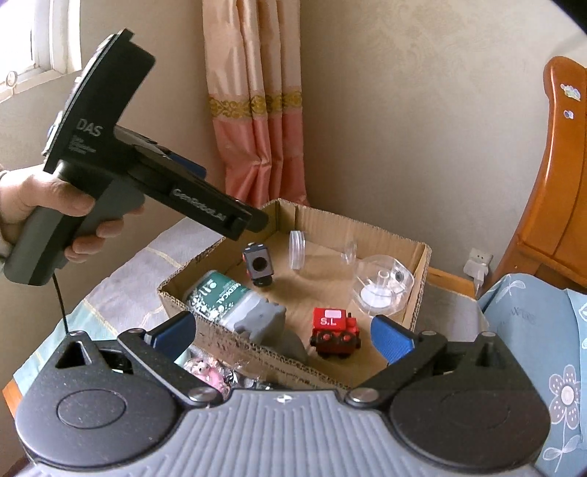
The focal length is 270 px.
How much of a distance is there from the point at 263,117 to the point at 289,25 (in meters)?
0.282

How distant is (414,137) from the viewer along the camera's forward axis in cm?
72.2

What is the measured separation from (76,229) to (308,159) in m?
0.929

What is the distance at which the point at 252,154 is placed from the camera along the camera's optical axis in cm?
70.1

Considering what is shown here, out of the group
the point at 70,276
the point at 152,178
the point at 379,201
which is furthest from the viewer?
the point at 379,201

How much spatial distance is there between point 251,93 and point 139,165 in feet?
1.833

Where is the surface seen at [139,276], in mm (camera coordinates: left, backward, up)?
(235, -398, -40)

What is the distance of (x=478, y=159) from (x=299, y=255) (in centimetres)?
67.6

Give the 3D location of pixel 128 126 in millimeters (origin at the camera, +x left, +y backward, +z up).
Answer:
(364, -517, 295)

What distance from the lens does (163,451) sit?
3.3 cm

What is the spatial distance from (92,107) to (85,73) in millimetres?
20

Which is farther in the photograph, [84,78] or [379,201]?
[379,201]

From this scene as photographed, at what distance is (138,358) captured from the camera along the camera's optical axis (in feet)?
0.227

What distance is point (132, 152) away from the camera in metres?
0.126

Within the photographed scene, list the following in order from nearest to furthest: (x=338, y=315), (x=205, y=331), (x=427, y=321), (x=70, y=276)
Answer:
1. (x=205, y=331)
2. (x=338, y=315)
3. (x=427, y=321)
4. (x=70, y=276)

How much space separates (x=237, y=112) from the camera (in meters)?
0.609

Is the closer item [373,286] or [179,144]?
[373,286]

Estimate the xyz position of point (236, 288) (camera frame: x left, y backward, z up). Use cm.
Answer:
(5.4, -30.5, -4.1)

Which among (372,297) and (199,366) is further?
(372,297)

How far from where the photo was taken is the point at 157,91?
21.00 inches

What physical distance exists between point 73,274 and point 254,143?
0.574m

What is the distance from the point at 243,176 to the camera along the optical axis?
761 millimetres

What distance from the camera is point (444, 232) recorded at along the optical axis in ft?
2.697
